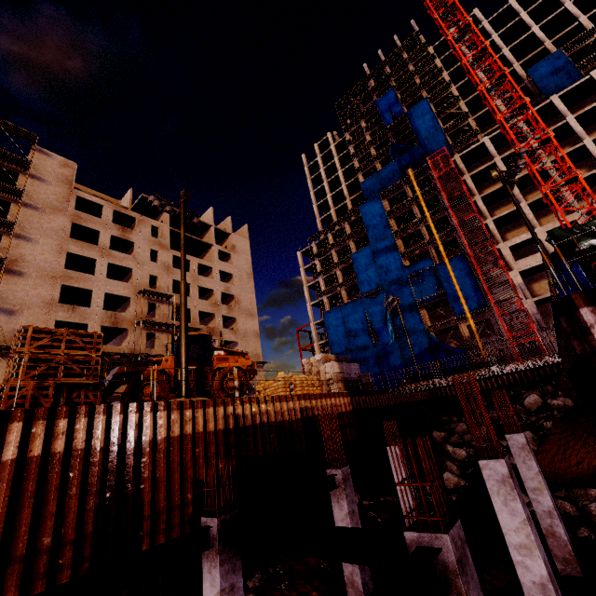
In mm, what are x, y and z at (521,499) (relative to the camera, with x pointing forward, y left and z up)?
(7340, -5516, -4966)

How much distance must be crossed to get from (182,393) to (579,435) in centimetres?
2276

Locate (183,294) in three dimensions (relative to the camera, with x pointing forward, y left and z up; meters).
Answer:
(14.31, 5.48, 0.16)

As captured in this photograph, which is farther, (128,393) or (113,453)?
(128,393)

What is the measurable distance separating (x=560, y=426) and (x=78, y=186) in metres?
61.3

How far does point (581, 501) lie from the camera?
45.0ft

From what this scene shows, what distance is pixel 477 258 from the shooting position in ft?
131

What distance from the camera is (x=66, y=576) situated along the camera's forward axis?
7609 mm

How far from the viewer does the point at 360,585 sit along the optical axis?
9070 mm

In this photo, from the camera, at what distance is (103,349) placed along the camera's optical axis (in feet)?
104

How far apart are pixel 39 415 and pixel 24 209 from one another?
33.6 metres

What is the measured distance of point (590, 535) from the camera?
1204cm

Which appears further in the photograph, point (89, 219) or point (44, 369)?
point (89, 219)

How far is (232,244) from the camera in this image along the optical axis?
177ft

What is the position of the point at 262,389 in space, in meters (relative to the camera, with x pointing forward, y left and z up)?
(18.53, 2.23, -5.70)

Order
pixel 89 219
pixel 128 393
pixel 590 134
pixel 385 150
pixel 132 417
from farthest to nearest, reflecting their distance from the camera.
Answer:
pixel 385 150 > pixel 590 134 > pixel 89 219 > pixel 128 393 > pixel 132 417

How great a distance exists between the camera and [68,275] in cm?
3188

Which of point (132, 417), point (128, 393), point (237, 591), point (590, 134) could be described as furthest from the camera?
point (590, 134)

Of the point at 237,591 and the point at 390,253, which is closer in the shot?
the point at 237,591

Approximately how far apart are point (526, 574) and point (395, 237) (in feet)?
151

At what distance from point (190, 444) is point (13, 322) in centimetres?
2717

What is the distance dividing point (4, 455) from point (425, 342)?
4151cm

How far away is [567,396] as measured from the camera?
22.8 metres
